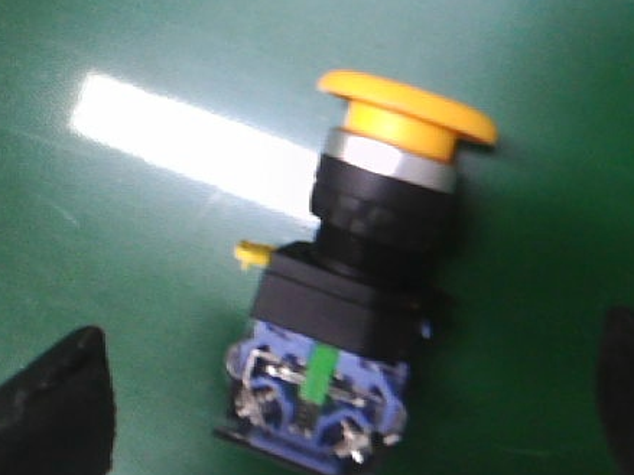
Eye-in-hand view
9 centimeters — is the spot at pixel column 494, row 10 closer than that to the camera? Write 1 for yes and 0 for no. 0
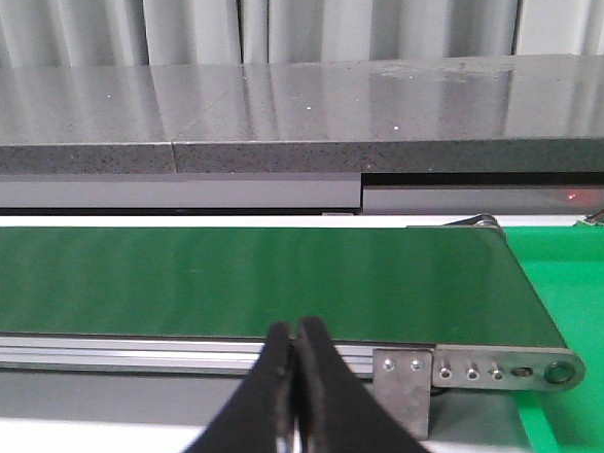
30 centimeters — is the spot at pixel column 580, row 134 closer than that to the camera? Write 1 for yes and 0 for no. 0
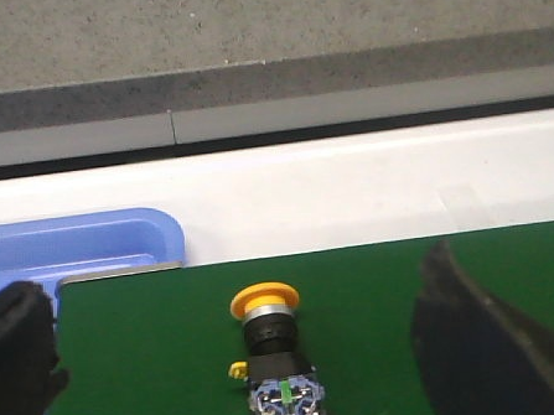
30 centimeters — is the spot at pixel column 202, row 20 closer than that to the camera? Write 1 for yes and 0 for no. 0
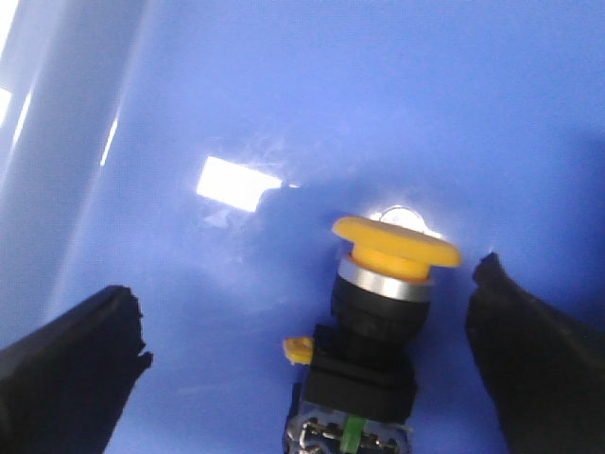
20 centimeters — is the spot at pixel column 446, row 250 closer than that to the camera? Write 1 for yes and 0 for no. 1
